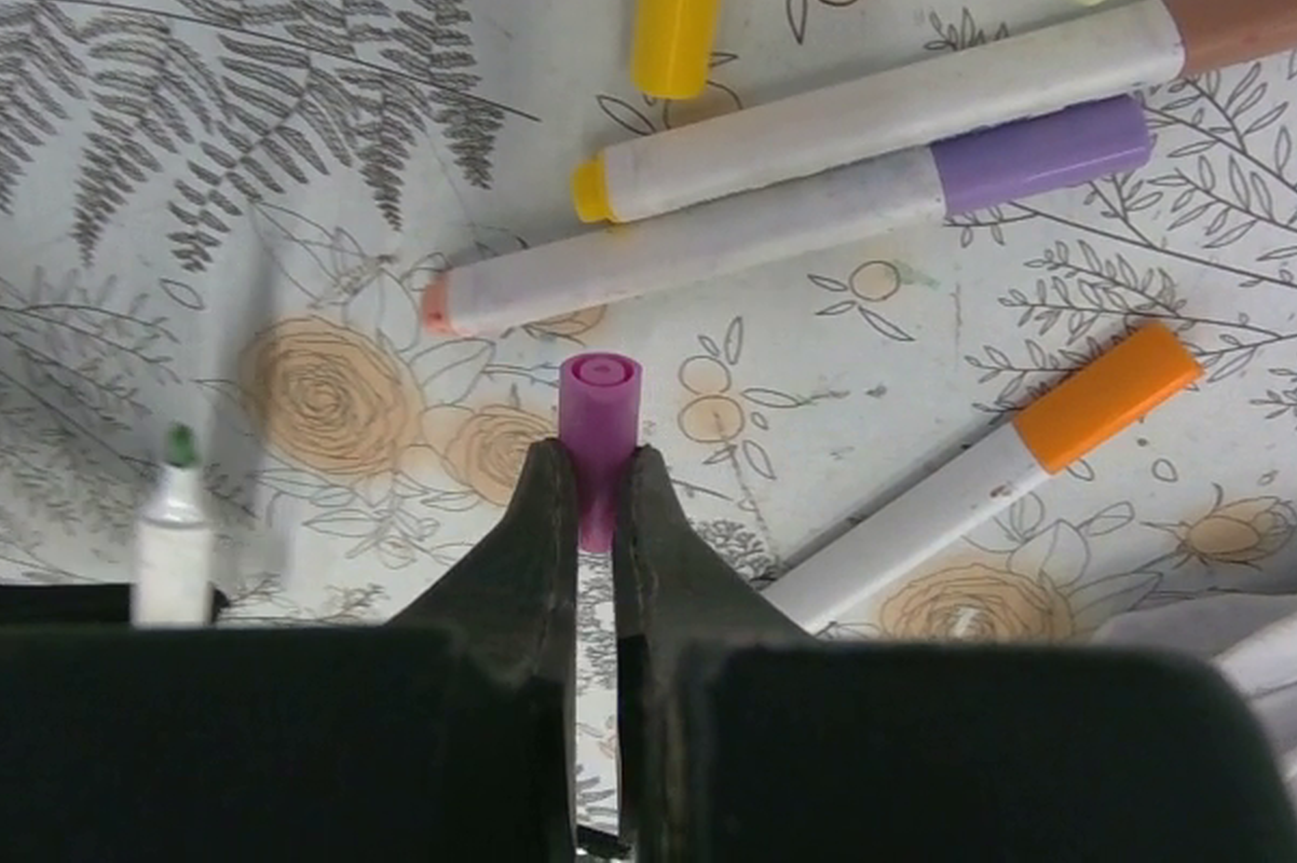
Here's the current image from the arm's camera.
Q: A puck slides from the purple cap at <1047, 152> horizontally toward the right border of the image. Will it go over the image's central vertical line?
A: no
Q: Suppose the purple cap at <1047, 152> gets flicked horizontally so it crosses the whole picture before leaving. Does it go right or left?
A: left
